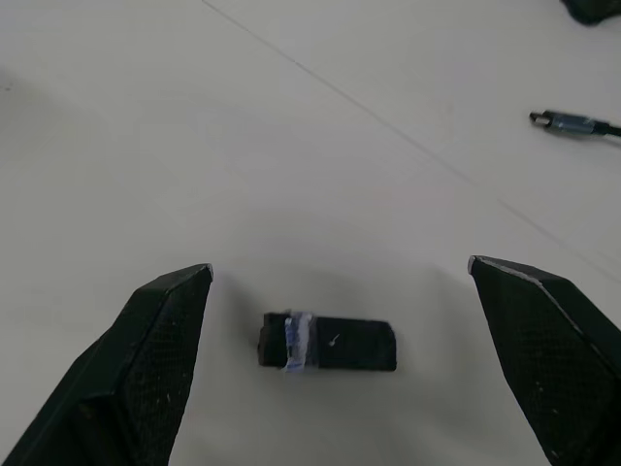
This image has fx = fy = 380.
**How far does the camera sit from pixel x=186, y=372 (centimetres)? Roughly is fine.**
~8 centimetres

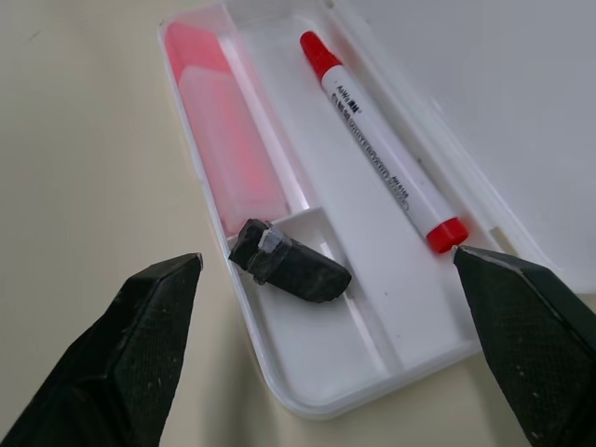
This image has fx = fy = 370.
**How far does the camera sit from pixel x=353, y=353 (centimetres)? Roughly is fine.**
~12 centimetres

